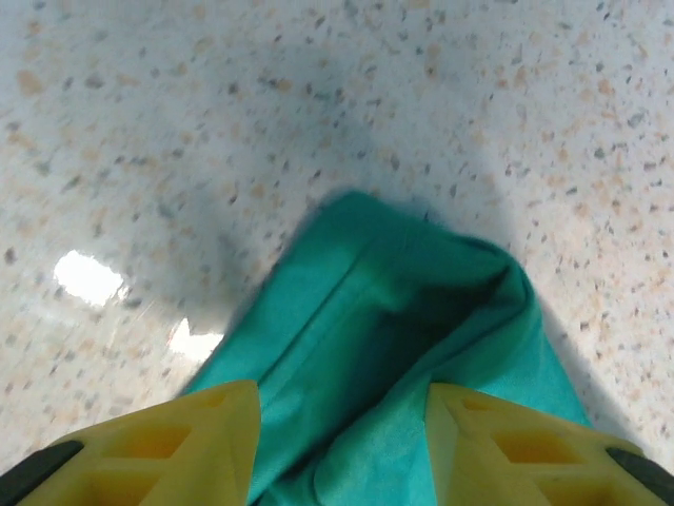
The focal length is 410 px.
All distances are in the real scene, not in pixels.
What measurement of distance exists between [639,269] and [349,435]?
0.320 feet

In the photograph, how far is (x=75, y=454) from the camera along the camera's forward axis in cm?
6.0

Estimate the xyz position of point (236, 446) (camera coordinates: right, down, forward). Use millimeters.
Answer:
(-19, 36, 76)

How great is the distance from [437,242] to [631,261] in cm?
6.4

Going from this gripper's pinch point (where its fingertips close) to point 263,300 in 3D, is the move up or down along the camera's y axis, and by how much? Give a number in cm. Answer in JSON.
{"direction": "up", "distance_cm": 2.2}

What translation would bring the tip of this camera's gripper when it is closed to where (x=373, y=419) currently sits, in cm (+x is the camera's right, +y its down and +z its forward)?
(0.8, 0.8, 1.0)

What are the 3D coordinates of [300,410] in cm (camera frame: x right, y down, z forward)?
(-1.0, 4.3, 11.0)

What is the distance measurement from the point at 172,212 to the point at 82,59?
0.117 ft

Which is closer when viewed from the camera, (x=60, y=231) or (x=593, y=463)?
(x=593, y=463)

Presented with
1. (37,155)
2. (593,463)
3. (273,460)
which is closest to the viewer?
(593,463)

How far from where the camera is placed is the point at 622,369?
0.133 meters

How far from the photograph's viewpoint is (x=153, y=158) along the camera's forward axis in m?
0.092

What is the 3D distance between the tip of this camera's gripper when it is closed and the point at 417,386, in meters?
0.019

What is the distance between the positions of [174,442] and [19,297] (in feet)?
0.197

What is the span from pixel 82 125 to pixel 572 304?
13.6 cm

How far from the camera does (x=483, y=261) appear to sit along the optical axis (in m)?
0.101

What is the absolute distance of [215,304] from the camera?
10.6 centimetres

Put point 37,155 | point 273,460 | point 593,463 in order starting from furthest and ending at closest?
point 273,460 > point 37,155 > point 593,463

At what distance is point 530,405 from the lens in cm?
11.1

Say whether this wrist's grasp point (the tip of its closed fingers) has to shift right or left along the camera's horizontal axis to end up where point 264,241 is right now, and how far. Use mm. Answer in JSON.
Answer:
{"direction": "left", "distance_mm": 19}

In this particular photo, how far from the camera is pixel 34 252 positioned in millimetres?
95

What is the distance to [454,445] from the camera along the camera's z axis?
0.072 meters

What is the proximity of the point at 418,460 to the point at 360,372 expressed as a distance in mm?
28

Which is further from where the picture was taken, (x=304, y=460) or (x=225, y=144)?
(x=304, y=460)

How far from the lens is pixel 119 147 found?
90mm

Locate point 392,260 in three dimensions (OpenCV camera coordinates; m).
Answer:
(0.014, 0.002, 0.100)
